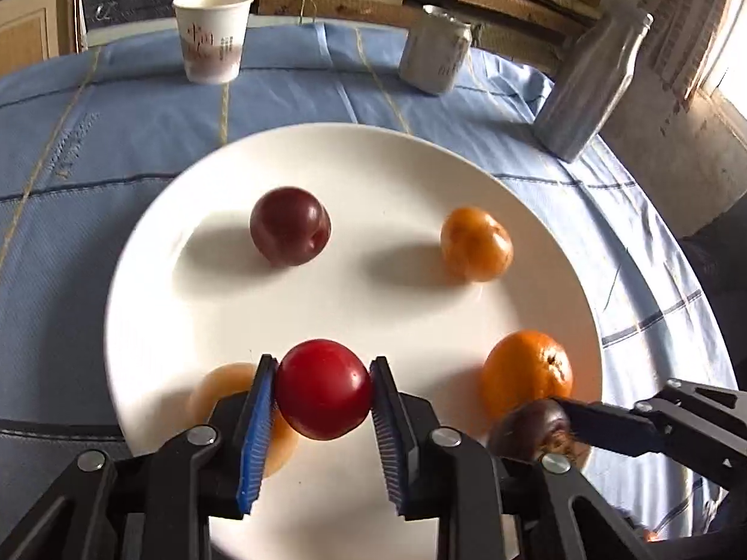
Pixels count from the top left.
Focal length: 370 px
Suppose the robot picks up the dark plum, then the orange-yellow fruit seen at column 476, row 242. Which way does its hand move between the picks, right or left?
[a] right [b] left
[a]
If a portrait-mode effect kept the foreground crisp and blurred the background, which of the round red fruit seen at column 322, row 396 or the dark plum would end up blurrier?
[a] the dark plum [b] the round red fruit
[a]
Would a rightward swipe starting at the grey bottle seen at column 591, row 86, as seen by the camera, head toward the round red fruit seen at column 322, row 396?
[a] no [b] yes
[a]
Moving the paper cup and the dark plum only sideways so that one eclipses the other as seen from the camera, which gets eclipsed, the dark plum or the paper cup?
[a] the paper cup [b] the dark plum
[a]
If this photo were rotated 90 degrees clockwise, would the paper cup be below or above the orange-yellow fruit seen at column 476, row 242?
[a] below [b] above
[b]
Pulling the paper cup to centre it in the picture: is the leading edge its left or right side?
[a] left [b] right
[b]
